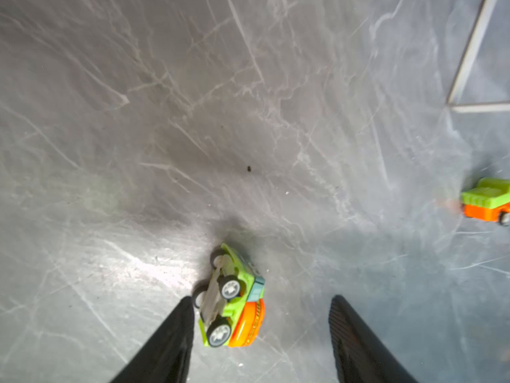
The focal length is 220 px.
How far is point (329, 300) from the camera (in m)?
0.183
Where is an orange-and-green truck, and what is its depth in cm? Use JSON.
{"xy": [495, 202], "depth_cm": 19.6}
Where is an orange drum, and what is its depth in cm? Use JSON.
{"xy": [246, 330], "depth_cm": 12.5}
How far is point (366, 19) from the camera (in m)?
0.142
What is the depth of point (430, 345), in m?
0.257
